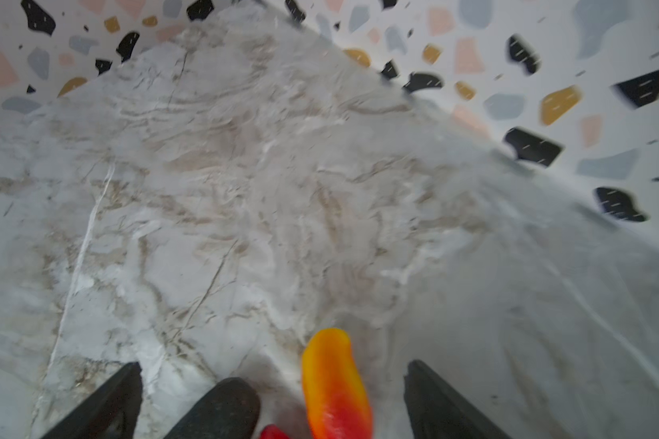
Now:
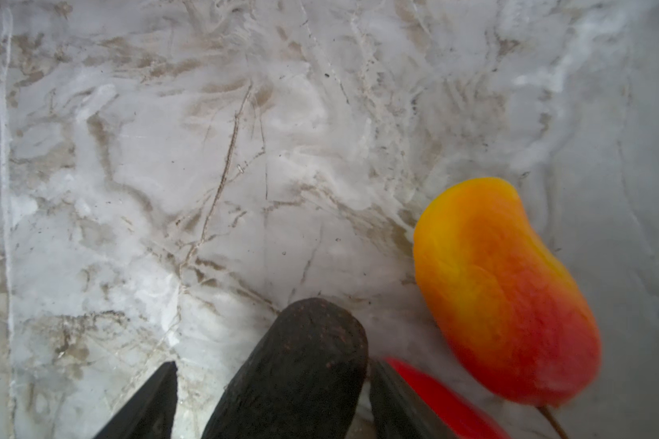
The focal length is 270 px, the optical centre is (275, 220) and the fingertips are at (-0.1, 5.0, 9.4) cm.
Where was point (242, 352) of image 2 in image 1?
[191, 407]
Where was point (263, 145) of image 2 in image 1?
[235, 276]
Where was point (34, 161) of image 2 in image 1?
[100, 255]
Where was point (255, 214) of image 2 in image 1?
[221, 318]
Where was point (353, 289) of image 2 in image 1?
[268, 380]
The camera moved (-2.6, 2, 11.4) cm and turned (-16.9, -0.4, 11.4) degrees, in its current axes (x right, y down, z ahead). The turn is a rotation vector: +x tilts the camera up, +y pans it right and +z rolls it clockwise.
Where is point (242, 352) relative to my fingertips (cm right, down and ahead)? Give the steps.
Same point in image 1: (191, 407)
Lens distortion: small, but non-square pixels can throw off triangulation
Depth by eye ~ 13.7 cm
Right of the camera ~ -1.6 cm
Down from the camera ~ 6.3 cm
From the fingertips = (right, down, depth) - fingertips = (-1.6, 6.3, 13.7) - (-0.1, 5.0, 9.4) = (-1.5, 1.3, 4.3) cm
Would the fingertips close on that exact spot? no
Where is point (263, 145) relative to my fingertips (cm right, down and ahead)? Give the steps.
Same point in image 1: (235, 276)
Lens distortion: small, but non-square pixels can throw off triangulation
Depth by eye ~ 15.4 cm
Right of the camera ~ -0.7 cm
Down from the camera ~ -4.0 cm
From the fingertips = (right, down, depth) - fingertips = (-0.7, -4.0, 15.4) - (-0.1, 5.0, 9.4) = (-0.6, -9.0, 6.0) cm
Would the fingertips close on that exact spot? no
